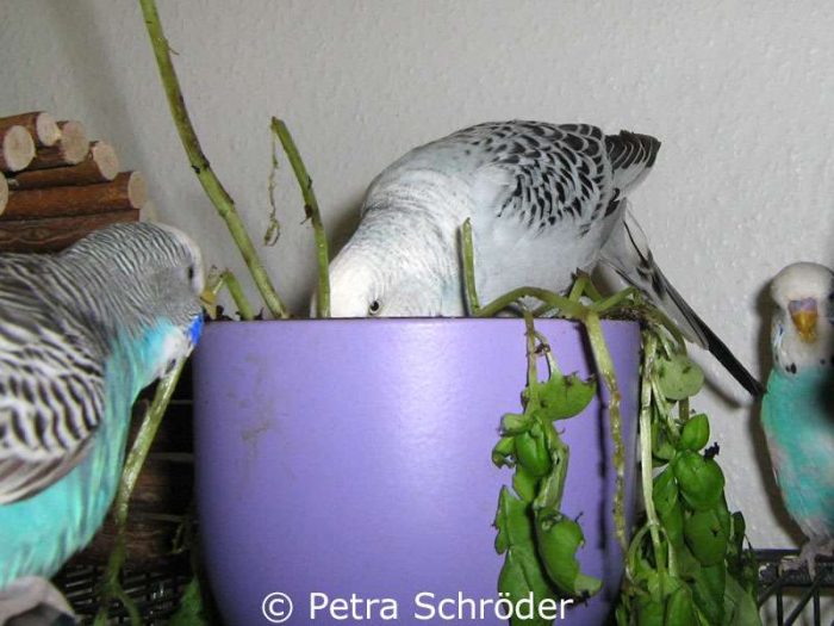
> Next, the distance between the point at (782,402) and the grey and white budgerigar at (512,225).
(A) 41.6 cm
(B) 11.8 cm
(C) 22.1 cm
B
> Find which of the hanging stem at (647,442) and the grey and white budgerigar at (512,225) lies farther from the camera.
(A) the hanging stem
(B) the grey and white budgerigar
B
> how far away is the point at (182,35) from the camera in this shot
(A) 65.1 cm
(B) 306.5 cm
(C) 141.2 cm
A
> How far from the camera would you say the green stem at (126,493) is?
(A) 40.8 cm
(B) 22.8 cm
A
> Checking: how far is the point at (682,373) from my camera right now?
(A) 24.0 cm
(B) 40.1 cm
B
